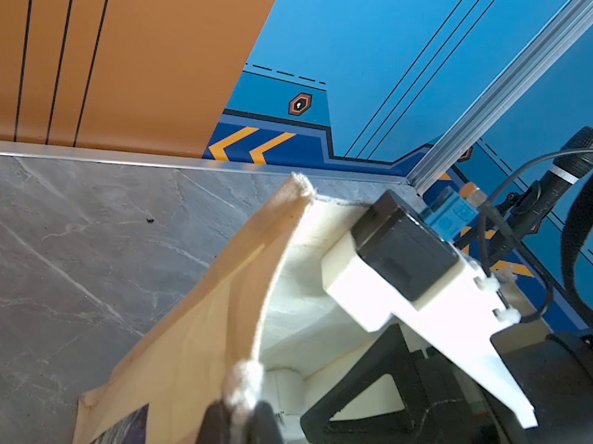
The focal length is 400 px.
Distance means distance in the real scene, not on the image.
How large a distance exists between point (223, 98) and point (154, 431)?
49.7 centimetres

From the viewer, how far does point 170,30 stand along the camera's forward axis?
463 millimetres

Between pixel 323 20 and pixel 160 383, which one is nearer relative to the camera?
pixel 160 383

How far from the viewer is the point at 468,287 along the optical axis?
0.560ft

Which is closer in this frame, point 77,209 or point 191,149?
point 77,209

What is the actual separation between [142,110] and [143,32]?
0.108 m

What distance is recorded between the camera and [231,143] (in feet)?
2.264

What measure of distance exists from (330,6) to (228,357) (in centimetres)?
57.9

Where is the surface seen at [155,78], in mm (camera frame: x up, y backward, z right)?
(177, -501, -187)

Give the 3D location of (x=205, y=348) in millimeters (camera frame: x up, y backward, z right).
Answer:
(-39, -133, -31)

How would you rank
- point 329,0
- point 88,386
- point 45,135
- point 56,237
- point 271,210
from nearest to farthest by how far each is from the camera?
point 271,210 → point 88,386 → point 56,237 → point 45,135 → point 329,0

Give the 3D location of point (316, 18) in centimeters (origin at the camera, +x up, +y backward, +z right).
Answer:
(28.3, -59.0, 2.7)

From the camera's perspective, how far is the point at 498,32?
81.1 centimetres

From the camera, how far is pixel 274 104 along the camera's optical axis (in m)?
0.676

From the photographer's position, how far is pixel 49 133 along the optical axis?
0.491 metres

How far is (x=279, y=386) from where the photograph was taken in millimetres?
320

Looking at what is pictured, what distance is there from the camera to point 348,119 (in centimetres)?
80.1

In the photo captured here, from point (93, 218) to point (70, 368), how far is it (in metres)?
0.164

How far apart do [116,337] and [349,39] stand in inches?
20.94

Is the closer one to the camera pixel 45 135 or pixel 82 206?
pixel 82 206

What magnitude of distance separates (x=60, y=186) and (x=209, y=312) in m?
0.393

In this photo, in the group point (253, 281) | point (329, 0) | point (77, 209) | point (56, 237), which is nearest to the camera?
point (253, 281)

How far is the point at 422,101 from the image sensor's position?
34.21 inches
